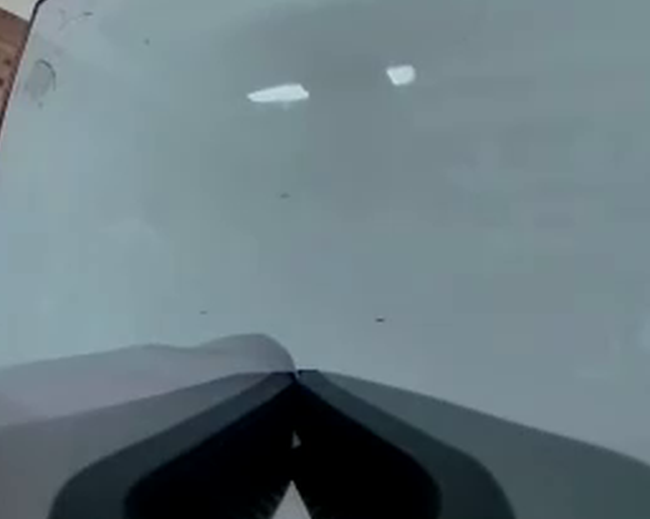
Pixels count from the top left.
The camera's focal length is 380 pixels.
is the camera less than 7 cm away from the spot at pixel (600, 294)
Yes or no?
No

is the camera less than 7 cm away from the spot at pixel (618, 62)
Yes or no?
No

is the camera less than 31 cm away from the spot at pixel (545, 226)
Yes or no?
Yes

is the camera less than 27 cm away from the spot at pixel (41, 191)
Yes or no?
No

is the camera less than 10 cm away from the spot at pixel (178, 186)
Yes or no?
No

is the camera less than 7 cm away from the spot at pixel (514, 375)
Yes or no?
No

